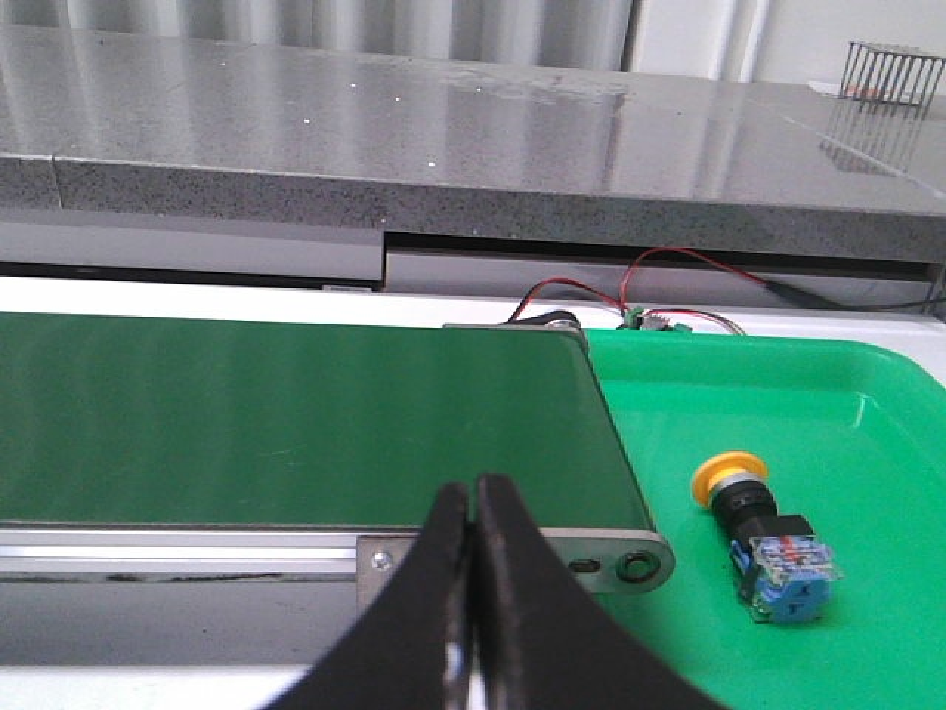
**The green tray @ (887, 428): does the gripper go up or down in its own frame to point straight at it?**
down

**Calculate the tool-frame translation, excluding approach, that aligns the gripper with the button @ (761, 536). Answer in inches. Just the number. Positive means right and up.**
(+4.9, -4.8)

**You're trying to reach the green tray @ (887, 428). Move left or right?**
right

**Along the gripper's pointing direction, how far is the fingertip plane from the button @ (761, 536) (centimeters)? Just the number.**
17.3

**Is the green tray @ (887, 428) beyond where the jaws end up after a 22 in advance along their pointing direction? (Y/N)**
N

